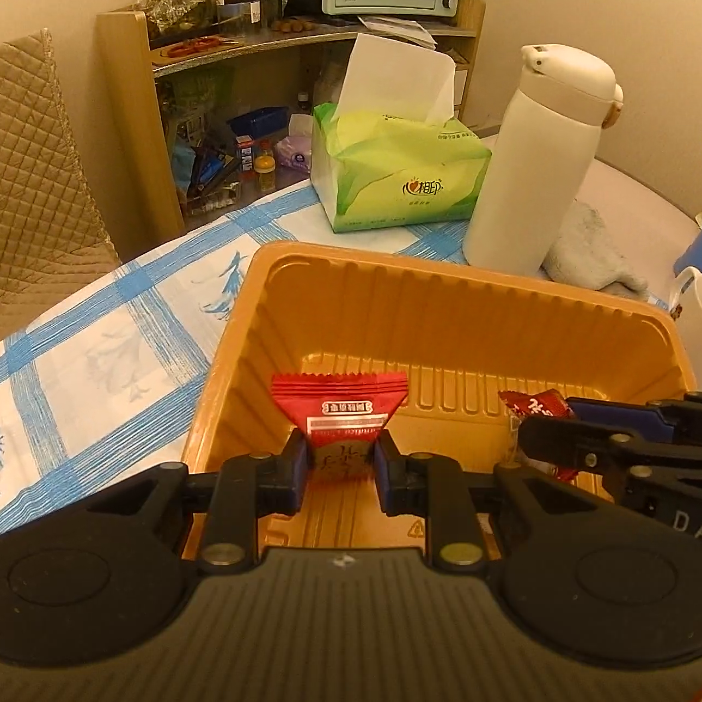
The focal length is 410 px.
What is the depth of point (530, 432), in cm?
15.3
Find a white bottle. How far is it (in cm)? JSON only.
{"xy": [569, 96], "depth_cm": 17.8}
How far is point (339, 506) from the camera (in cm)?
19.8
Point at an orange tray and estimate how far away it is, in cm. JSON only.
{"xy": [469, 334], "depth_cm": 23.3}
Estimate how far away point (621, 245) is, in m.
0.364
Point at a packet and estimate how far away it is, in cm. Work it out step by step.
Position in the image: (340, 413)
Opposite edges: (338, 374), (340, 476)
Apparent size = sqrt((340 - 338)^2 + (476 - 374)^2) = 102 px
Real size: about 3.9 cm
Distance from the camera = focal length * real size / apparent size = 410 * 3.9 / 102 = 15.7 cm
